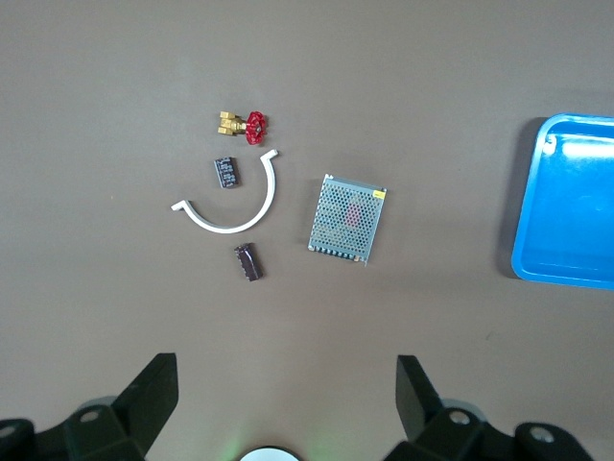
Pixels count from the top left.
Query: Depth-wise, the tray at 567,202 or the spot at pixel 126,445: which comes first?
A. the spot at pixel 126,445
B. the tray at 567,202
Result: A.
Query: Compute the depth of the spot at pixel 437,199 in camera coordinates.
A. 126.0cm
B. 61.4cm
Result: B.
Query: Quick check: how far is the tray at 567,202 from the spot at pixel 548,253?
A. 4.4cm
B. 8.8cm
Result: B.
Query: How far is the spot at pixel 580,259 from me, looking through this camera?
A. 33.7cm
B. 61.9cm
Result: B.
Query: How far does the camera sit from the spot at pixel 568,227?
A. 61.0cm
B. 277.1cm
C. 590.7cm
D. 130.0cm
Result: A.
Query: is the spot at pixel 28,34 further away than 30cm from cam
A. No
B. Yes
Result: B.
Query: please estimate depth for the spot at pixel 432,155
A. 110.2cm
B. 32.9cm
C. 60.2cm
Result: C.
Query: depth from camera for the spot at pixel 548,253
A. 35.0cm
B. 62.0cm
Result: B.
